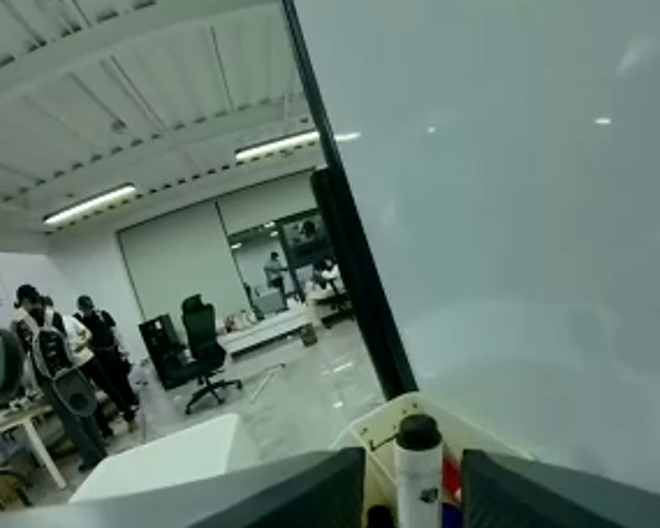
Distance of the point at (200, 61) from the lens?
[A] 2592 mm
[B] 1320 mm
A
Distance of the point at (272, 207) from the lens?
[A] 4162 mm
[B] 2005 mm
A
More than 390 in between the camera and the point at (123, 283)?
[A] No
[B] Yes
A
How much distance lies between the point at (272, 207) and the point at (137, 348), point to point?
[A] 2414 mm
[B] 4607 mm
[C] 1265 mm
A
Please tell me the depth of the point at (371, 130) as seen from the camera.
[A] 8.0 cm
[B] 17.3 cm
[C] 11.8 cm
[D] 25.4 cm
B
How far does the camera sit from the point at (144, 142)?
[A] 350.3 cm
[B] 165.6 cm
A
